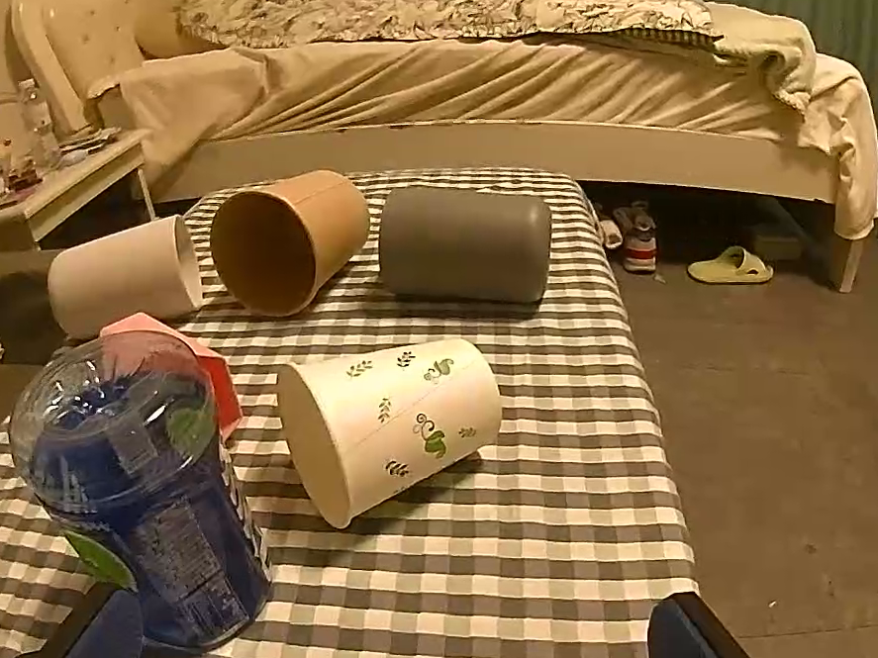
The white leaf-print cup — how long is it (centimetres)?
Approx. 9.3 centimeters.
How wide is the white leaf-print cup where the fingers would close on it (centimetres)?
Approx. 5.8 centimeters.
